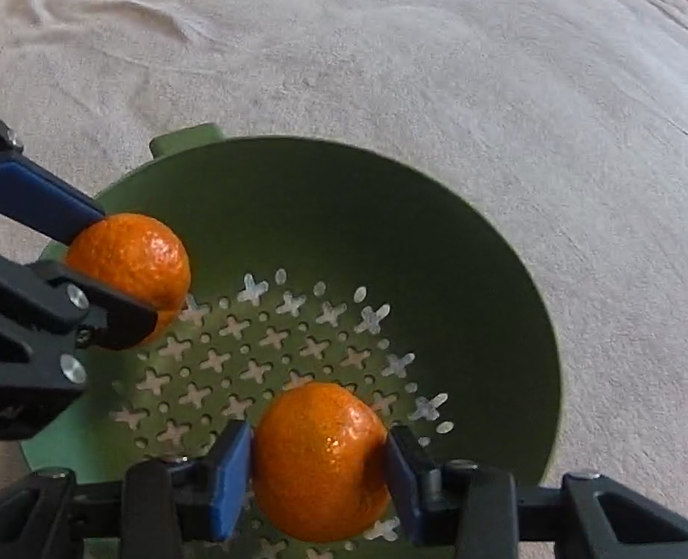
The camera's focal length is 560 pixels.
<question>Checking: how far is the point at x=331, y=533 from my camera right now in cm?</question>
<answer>13.6</answer>
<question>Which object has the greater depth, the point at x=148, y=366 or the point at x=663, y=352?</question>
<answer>point at x=663, y=352</answer>
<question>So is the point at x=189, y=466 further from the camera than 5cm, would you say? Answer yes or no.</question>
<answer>Yes.</answer>
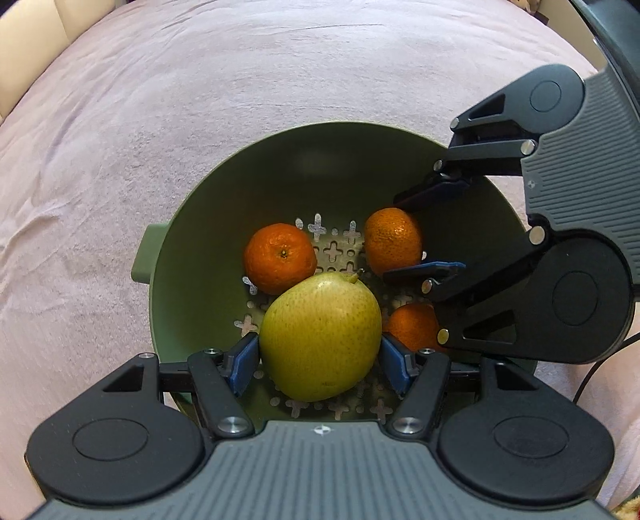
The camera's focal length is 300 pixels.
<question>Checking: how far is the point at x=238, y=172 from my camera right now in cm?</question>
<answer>16.0</answer>
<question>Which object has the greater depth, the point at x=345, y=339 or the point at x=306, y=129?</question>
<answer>point at x=306, y=129</answer>
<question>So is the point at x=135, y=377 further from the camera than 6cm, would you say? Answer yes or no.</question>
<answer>Yes.</answer>
